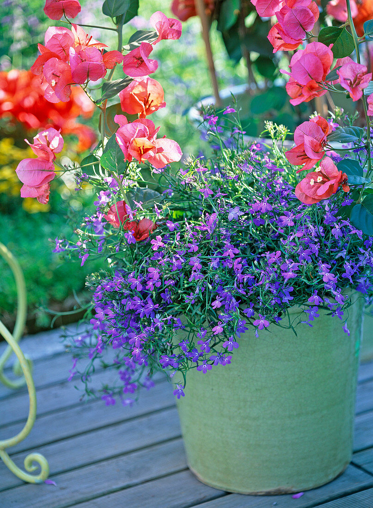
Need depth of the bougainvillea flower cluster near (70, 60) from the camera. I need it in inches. 45.9 in.
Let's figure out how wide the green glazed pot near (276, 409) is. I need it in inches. About 11.0 in across.
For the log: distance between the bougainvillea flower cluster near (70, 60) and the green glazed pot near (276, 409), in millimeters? 672 mm
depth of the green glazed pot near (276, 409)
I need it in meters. Close to 1.323 m.
